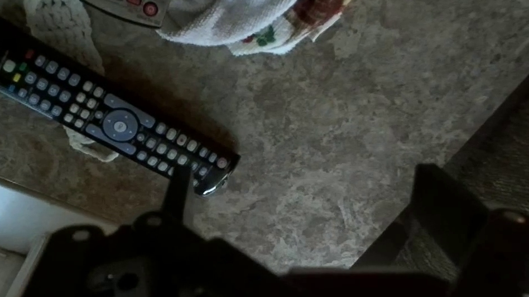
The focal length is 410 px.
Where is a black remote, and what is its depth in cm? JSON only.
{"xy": [28, 71], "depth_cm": 28.2}
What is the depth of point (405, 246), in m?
0.404
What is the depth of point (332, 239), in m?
0.415
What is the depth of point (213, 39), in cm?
27.0
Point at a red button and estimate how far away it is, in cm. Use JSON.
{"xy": [150, 9], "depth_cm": 23.1}
